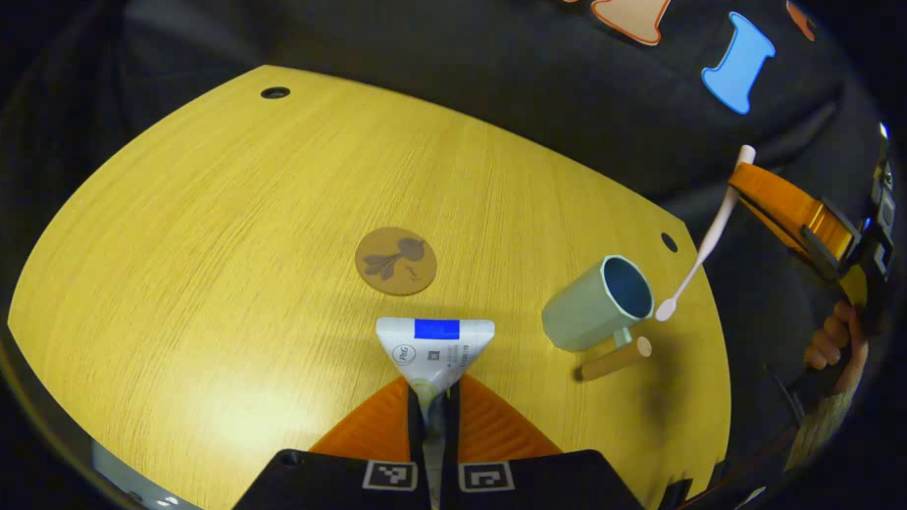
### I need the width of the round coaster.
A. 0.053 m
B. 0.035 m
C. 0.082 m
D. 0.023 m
C. 0.082 m

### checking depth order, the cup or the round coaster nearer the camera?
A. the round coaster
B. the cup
B. the cup

